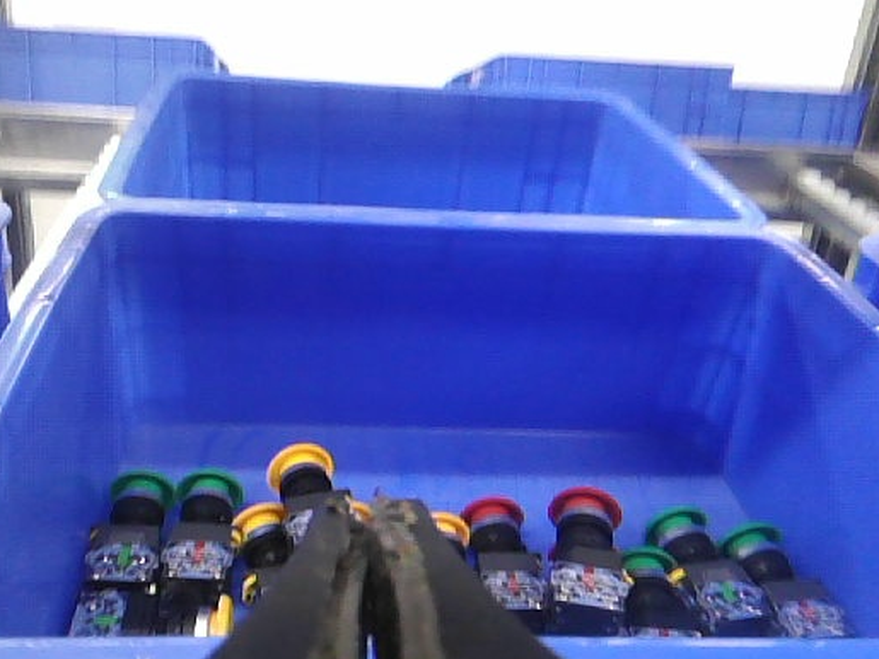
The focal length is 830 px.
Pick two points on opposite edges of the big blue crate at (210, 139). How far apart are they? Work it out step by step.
Actual size ≈ 43.4 cm
Opposite edges: (127, 134), (700, 159)
Size in the image = √((700 − 127)² + (159 − 134)²) = 574 px
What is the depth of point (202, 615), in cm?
41.1
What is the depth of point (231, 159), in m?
0.820
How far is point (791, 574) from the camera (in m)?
0.466
